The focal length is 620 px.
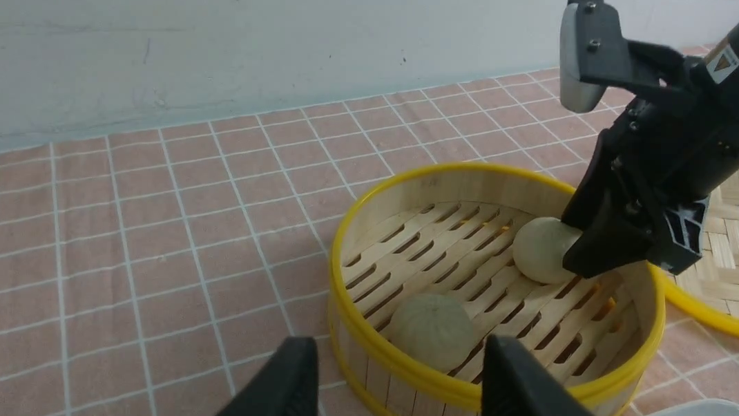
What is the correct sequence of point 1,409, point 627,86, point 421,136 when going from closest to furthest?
point 627,86, point 1,409, point 421,136

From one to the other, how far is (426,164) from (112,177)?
11.48 inches

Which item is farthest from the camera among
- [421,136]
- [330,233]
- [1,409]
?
[421,136]

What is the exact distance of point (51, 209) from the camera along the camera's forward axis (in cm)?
52.3

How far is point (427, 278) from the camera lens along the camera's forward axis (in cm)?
45.7

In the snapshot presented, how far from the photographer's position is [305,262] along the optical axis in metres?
0.497

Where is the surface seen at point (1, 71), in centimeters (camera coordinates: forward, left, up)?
(55.0, 31.9, 11.8)

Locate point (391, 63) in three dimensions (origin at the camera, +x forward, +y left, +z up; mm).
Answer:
(726, -25, 168)

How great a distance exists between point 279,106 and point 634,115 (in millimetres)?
427

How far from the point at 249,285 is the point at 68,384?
136 mm

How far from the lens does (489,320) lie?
42.7 cm

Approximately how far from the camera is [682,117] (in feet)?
1.090

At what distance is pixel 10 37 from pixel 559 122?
546 millimetres

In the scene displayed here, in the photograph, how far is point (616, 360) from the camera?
1.289 ft

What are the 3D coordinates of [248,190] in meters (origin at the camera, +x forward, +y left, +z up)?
(0.563, 0.108, 0.016)

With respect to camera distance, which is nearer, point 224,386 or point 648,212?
point 648,212

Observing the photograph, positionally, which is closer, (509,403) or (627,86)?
(509,403)

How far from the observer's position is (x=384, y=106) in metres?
0.702

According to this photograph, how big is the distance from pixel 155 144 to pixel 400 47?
0.960ft

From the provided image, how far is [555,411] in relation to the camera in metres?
0.087

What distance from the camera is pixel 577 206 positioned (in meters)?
0.426

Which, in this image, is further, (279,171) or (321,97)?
(321,97)

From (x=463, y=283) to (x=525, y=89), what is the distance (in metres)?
0.379
